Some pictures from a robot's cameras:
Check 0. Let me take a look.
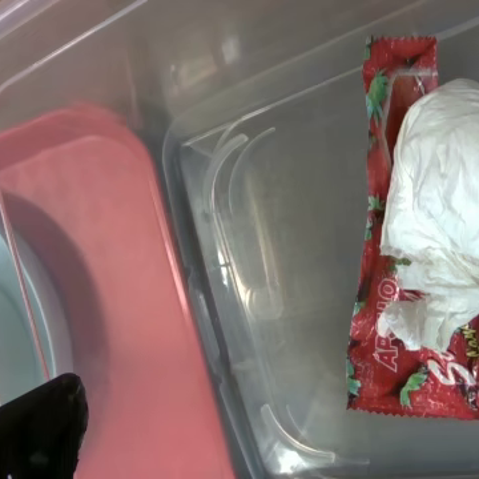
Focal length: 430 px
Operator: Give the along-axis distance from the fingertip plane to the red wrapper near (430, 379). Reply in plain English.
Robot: Looking down the gripper's axis, the fingertips are behind the red wrapper near (430, 379) by 4.9 cm.
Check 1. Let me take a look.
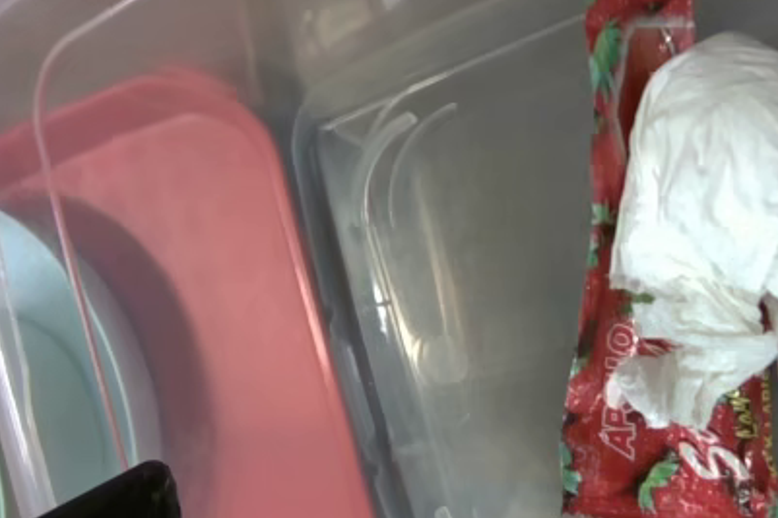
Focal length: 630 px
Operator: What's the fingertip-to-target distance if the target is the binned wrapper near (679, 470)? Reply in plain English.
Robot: Distance from the fingertips to the binned wrapper near (679, 470): 8.0 cm.
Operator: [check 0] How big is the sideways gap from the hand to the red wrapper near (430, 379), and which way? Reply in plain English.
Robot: The left/right gap between the gripper fingers and the red wrapper near (430, 379) measures 4.9 cm right.
